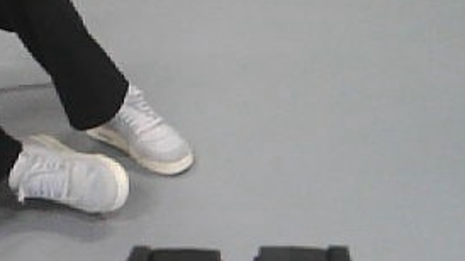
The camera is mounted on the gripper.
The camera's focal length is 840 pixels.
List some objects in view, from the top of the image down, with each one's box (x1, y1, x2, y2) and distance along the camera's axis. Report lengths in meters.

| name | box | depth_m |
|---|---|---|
| white sneaker | [87, 85, 193, 175] | 1.620 |
| white sneaker | [8, 136, 129, 214] | 1.470 |

